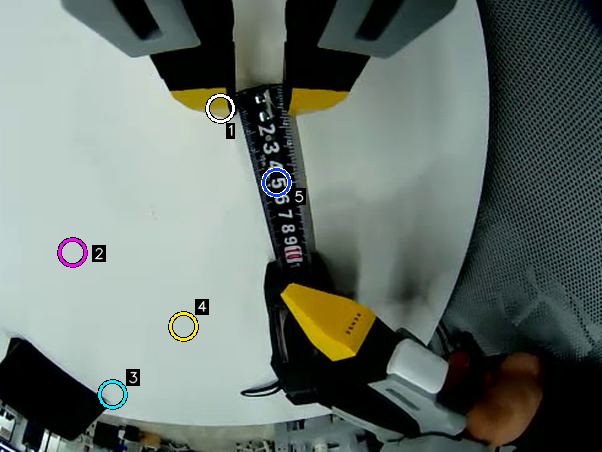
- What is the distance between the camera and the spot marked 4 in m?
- About 0.206 m.
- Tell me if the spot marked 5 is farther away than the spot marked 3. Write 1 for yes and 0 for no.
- 0
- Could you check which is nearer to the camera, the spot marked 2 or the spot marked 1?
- The spot marked 1.
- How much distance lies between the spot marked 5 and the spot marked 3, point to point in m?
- About 0.486 m.
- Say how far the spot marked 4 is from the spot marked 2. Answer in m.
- About 0.119 m.
